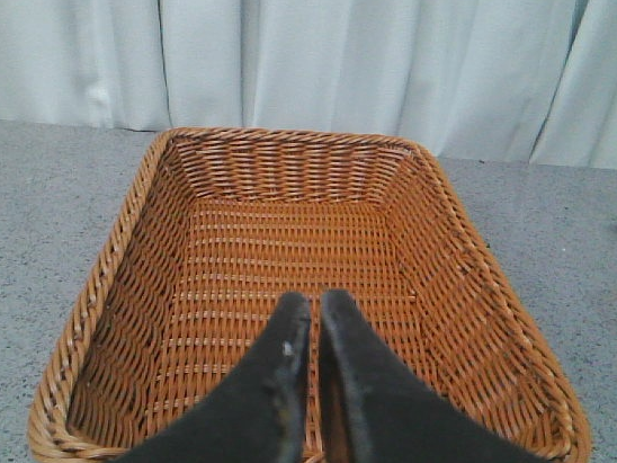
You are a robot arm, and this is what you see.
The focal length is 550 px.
**Question:** To get my fingers lined up with the brown basket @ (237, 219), which way and how far do I move sideways?
[1] left 0.06m [2] right 0.06m
**Answer:** [1] left 0.06m

